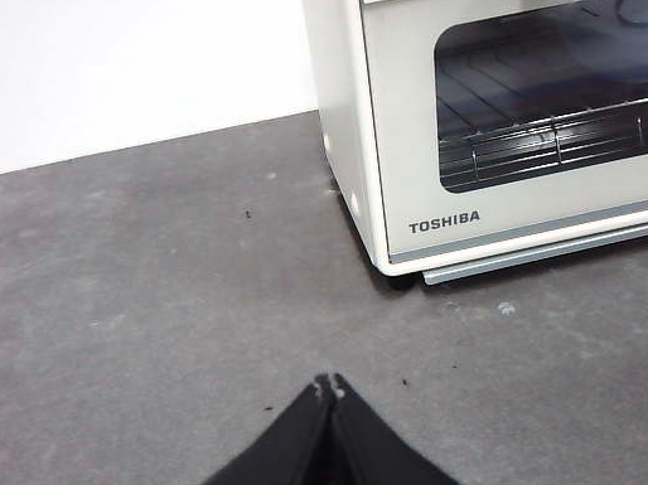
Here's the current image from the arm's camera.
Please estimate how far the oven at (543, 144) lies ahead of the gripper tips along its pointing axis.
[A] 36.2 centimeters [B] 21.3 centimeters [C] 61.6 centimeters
[B] 21.3 centimeters
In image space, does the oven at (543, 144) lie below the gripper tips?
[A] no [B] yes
[A] no
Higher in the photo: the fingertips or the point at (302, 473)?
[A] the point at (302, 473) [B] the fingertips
[B] the fingertips
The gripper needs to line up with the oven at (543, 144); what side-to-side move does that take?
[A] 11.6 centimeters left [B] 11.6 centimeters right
[B] 11.6 centimeters right
